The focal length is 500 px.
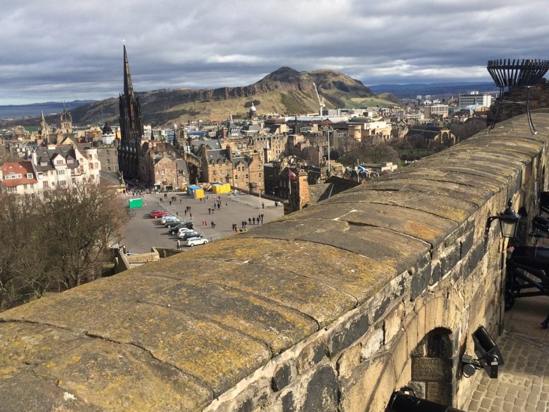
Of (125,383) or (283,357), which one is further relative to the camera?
(283,357)

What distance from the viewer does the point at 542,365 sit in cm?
452

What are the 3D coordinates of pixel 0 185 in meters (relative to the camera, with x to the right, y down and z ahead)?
(-18.87, -1.38, 35.03)

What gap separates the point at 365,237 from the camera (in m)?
3.01

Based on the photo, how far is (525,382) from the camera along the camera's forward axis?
4237 mm

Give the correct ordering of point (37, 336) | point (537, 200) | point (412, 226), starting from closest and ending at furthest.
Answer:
point (37, 336)
point (412, 226)
point (537, 200)

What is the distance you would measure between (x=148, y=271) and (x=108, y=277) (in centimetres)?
21

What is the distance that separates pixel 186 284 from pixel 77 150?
60.7 meters

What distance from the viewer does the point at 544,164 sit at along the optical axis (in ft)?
29.2

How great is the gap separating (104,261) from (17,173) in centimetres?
2806

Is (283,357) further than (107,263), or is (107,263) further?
(107,263)

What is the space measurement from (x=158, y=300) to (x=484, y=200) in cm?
294

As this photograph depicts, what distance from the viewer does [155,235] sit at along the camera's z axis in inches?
1463

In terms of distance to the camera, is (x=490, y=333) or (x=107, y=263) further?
(x=107, y=263)

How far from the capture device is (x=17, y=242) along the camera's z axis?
76.3 ft

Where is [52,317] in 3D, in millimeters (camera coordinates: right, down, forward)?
(-898, 453, 2050)

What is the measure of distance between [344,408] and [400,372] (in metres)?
0.70

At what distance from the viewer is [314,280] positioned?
2.38 meters

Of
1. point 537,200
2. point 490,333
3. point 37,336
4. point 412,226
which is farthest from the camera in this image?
point 537,200

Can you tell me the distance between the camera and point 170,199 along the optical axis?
54770 mm

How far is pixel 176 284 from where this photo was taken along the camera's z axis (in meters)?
2.36

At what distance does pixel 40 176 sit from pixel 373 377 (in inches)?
2162

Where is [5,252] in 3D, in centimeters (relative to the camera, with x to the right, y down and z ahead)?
(-1120, 195, 2113)
